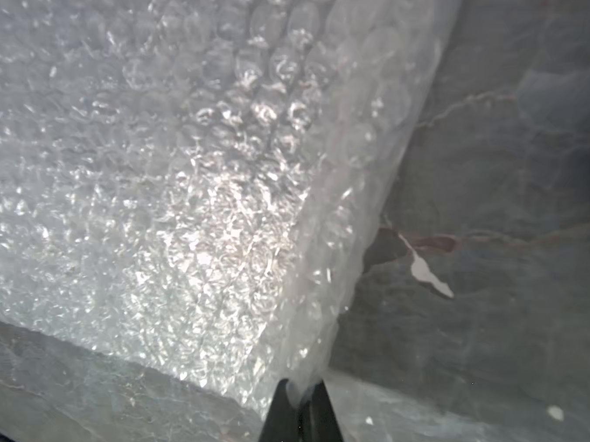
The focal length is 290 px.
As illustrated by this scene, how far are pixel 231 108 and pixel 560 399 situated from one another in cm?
12.7

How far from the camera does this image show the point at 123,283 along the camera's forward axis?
0.387ft

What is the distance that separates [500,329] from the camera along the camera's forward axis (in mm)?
86

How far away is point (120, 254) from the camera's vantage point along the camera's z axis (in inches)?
4.44

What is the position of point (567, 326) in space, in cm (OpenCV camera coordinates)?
(7.6, 2.8, 8.1)

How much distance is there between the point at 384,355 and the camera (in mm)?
100

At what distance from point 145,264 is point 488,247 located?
0.115 metres

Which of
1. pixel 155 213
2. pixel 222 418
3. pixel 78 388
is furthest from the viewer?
pixel 78 388

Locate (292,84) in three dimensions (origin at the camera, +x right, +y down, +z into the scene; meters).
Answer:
(-0.001, -0.034, 0.080)

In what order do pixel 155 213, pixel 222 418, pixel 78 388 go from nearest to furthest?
pixel 155 213 < pixel 222 418 < pixel 78 388

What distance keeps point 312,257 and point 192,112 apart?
5.6 centimetres

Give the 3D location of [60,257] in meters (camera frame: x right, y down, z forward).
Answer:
(-0.097, 0.014, 0.122)

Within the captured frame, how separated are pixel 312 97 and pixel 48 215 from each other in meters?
0.111

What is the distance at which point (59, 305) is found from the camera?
5.34 inches

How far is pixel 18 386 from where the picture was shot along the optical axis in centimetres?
17.6

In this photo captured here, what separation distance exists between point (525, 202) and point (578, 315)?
34 millimetres

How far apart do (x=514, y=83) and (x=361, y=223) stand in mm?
49

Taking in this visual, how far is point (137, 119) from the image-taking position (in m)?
0.094

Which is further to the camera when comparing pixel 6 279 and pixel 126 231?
pixel 6 279

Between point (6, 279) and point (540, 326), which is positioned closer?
point (540, 326)

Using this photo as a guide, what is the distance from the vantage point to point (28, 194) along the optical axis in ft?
0.379

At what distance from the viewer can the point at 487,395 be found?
3.65 inches

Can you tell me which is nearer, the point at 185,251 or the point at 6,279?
the point at 185,251
